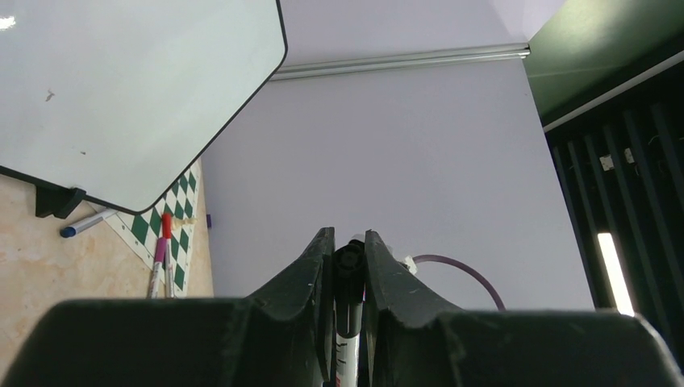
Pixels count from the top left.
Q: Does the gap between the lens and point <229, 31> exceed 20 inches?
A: no
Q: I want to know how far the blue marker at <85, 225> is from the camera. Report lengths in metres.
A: about 0.356 metres
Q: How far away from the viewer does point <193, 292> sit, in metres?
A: about 0.658 metres
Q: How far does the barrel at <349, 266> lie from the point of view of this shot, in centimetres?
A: about 11.2 centimetres
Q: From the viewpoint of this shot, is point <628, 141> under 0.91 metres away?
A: no
